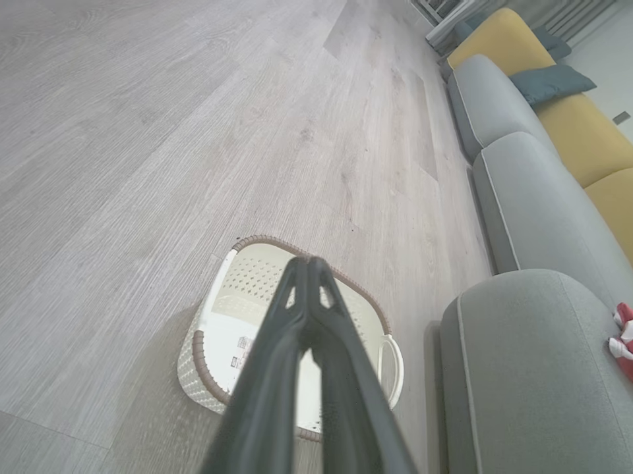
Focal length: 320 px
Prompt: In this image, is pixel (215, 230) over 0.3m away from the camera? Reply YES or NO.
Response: YES

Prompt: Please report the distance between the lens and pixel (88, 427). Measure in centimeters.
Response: 38.0cm

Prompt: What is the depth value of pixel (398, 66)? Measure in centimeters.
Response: 211.3cm

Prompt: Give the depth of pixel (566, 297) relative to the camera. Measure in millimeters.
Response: 625mm

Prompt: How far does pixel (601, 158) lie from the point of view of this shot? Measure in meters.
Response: 1.820m

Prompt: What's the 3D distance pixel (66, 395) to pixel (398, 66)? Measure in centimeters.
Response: 234.9cm

